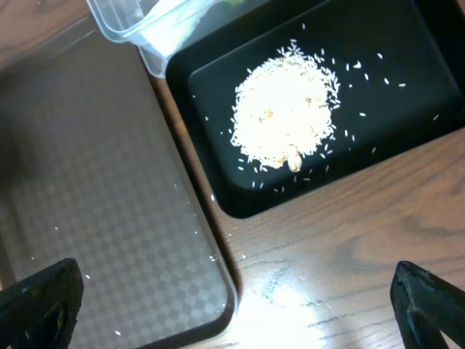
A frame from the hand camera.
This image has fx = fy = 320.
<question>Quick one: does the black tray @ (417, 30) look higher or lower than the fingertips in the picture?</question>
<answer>higher</answer>
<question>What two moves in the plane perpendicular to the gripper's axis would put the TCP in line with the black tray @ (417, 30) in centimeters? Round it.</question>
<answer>18 centimeters right, 7 centimeters up</answer>
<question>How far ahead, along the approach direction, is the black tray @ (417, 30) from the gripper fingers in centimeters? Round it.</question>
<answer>about 27 centimeters</answer>
